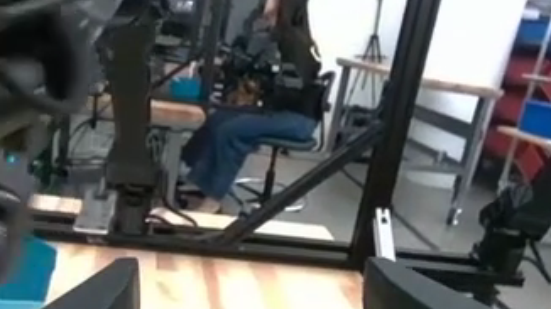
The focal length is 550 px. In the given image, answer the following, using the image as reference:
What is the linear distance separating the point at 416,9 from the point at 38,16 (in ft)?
1.97

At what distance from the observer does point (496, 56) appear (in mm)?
4272

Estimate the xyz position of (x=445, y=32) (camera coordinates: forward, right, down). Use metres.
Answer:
(4.159, 1.188, -0.861)

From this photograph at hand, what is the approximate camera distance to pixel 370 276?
0.10 metres

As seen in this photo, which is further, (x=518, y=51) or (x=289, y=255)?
(x=518, y=51)

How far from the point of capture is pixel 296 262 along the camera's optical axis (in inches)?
33.20

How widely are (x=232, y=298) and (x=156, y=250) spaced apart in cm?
15.6

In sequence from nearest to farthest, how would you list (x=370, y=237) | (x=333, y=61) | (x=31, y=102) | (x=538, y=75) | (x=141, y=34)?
(x=31, y=102) → (x=141, y=34) → (x=370, y=237) → (x=538, y=75) → (x=333, y=61)

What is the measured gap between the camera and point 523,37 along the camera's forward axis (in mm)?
4393

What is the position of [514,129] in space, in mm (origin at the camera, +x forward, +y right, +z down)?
(4105, 1653, -168)

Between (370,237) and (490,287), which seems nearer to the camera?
(370,237)

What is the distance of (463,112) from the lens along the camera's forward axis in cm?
423.6

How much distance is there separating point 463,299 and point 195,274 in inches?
26.93

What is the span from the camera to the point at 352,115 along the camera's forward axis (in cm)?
503.3

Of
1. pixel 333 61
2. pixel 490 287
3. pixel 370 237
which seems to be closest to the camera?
pixel 370 237

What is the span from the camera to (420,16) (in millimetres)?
784

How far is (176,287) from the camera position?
0.69 meters

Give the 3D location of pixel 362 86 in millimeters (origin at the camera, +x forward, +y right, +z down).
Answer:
(5016, 741, -587)

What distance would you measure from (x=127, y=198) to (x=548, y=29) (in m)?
4.28

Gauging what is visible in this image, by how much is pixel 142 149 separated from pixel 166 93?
145.3 cm

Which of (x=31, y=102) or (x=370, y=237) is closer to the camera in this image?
(x=31, y=102)

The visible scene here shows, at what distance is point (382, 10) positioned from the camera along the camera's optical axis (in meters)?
4.98

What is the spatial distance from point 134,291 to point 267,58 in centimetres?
215.4
